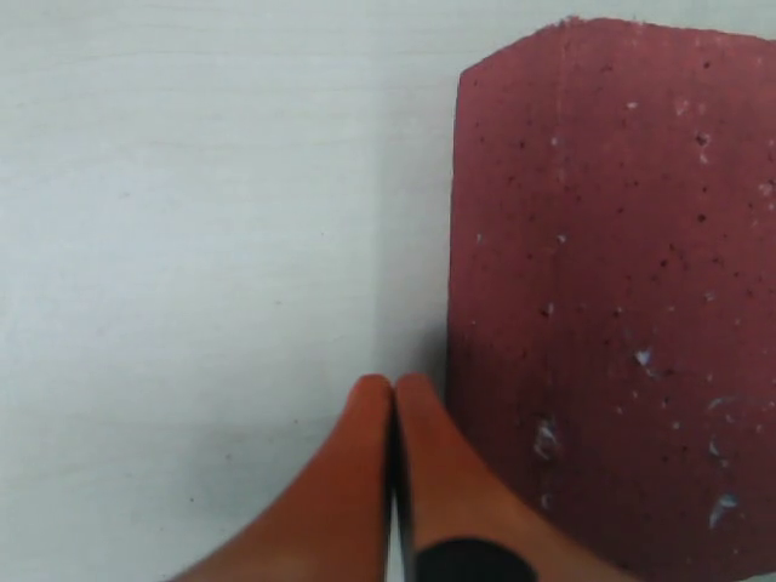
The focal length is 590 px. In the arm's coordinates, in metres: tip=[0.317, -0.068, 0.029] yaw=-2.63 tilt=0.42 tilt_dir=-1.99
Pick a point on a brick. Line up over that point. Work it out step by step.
Brick: at (620, 302)
Where the gripper would land: (344, 372)
Error right in the image ≈ 0.033 m
Error up in the image ≈ 0.026 m
Image right, in the arm's axes = (cos(yaw), sin(yaw)) = (cos(-2.63), sin(-2.63)) = (-0.872, -0.490)
Image up, in the arm's axes = (-sin(yaw), cos(yaw)) = (0.490, -0.872)
Move = error right × image right + error up × image up = 0.033 × (-0.872, -0.490) + 0.026 × (0.490, -0.872) = (-0.016, -0.039) m
Target = tip + move = (0.317, -0.068) + (-0.016, -0.039) = (0.301, -0.107) m
Distance to move = √((-0.016)² + (-0.039)²) = 0.042 m
Lined up before moving (within 0.02 m)? 0.042 ≥ 0.02, so no
